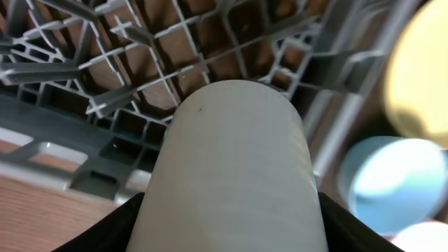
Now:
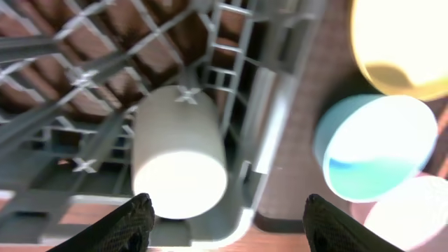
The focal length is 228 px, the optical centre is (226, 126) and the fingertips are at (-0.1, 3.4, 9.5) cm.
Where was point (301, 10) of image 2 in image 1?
[373, 49]
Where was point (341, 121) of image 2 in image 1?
[366, 157]
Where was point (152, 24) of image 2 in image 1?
[234, 40]
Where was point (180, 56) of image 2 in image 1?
[247, 71]
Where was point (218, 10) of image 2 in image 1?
[284, 43]
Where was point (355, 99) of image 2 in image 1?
[379, 138]
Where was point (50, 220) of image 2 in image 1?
[120, 185]
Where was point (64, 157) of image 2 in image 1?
[120, 139]
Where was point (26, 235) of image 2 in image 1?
[104, 191]
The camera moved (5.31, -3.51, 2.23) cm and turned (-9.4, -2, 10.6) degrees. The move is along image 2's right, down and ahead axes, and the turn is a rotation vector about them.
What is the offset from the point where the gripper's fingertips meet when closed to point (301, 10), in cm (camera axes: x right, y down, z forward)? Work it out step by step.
Match in image 1: (373, 49)
Lens distortion: small
Corrected for the turn = (373, 49) rotated by (9.4, 2, -10.6) degrees = (375, -28)
Shift in x = 375 - 301 = 74 px
Pixels from centre = 375 - 226 = 149 px
Depth = (focal length * move right - pixels from centre * move ahead) / shift = (228 * 5.31 - 149 * 2.23) / 74 = (1210.68 - 332.27) / 74 = 878.41 / 74 = 11.9 cm
Right of the camera = (x - centre x) * depth / focal length = (301 - 226) * 11.9 / 228 = 3.9 cm
Down from the camera = (y - centre y) * depth / focal length = (10 - 126) * 11.9 / 228 = -6.1 cm
Offset = (right, down, depth) - fingertips = (3.9, -6.1, 11.9) - (-0.1, 3.4, 9.5) = (4.0, -9.5, 2.4) cm
Is that point where the fingertips would close? no
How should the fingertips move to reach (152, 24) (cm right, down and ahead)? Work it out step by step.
Match in image 1: (234, 40)
Lens distortion: small
Corrected for the turn = (234, 40) rotated by (9.4, 2, -10.6) degrees = (222, -7)
Shift in x = 222 - 152 = 70 px
Pixels from centre = 222 - 226 = -4 px
Depth = (focal length * move right - pixels from centre * move ahead) / shift = (228 * 5.31 - (-4) * 2.23) / 70 = (1210.68 - (-8.92)) / 70 = 1219.6 / 70 = 17.4 cm
Right of the camera = (x - centre x) * depth / focal length = (152 - 226) * 17.4 / 228 = -5.6 cm
Down from the camera = (y - centre y) * depth / focal length = (24 - 126) * 17.4 / 228 = -7.8 cm
Offset = (right, down, depth) - fingertips = (-5.6, -7.8, 17.4) - (-0.1, 3.4, 9.5) = (-5.5, -11.2, 7.9) cm
Is that point where the fingertips would close? no
